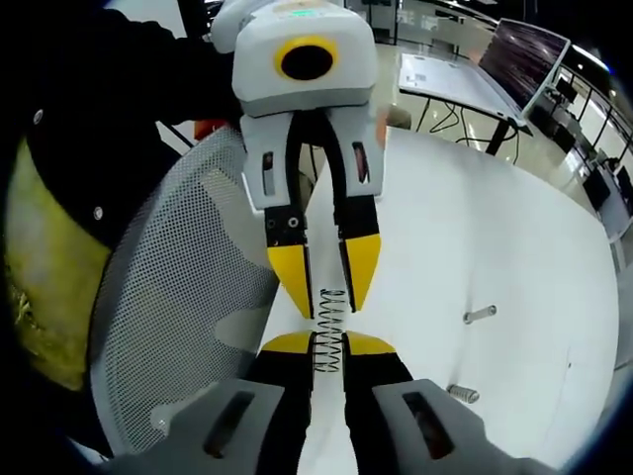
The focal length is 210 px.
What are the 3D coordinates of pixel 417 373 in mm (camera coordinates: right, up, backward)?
(111, -157, -194)

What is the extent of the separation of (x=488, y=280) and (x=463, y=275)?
0.159ft

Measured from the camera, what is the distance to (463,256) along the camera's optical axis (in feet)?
0.85

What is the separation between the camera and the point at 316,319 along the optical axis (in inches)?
9.44

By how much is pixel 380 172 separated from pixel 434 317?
205mm

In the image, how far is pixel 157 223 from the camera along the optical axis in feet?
0.51

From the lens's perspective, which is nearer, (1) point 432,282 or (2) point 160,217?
(2) point 160,217

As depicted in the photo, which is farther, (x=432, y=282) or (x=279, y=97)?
(x=432, y=282)

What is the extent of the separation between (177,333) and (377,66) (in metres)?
0.29

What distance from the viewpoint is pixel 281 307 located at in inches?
9.80

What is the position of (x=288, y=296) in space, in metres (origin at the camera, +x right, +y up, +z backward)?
(-0.046, -0.069, -0.255)

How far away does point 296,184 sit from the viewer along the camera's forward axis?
0.391 feet

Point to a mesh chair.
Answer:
[179, 298]

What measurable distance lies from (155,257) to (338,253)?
222 millimetres

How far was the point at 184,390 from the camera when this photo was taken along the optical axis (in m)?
0.17

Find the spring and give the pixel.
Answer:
[328,325]

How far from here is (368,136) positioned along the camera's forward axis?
0.369 feet

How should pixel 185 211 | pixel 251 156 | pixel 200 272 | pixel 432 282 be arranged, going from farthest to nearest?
pixel 432 282 → pixel 200 272 → pixel 185 211 → pixel 251 156

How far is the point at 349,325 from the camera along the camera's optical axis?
0.23 m
